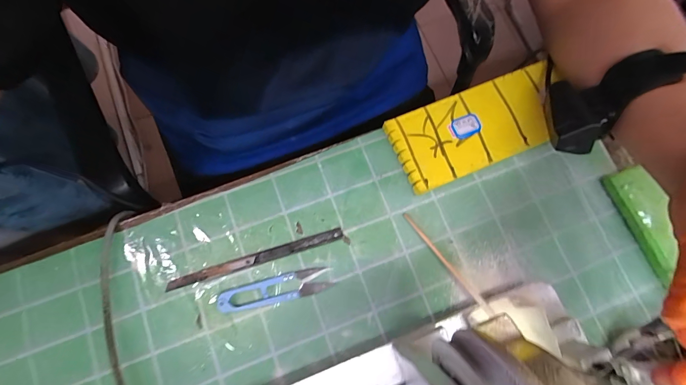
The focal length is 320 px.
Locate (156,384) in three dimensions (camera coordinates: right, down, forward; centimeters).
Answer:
(-15.8, 16.3, 27.2)

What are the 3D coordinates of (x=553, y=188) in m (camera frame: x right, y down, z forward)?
(0.214, -0.004, 0.327)

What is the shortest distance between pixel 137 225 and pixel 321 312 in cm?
19.1

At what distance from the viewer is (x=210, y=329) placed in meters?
0.284

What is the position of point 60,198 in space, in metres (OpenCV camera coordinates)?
(-0.453, 0.010, 0.515)

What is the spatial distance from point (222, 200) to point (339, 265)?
0.128 m

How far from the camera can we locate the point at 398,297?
29.7cm

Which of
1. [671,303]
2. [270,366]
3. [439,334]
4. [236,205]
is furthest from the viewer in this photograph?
[236,205]

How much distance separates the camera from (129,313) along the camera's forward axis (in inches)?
11.13

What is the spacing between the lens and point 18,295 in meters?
0.285

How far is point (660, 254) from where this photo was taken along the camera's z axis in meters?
0.301

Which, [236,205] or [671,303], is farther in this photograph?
[236,205]

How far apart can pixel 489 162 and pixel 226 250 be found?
10.52 inches

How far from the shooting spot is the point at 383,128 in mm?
327

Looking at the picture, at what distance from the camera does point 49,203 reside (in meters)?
0.505

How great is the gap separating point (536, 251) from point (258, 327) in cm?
27.2

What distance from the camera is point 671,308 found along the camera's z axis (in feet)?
0.467

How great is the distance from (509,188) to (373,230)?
14.3 cm

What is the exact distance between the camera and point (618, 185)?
0.318 metres

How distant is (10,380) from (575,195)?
53.9 cm

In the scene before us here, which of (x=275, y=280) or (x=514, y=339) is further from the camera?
(x=275, y=280)

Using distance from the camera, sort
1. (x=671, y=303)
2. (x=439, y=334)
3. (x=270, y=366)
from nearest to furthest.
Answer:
1. (x=671, y=303)
2. (x=439, y=334)
3. (x=270, y=366)
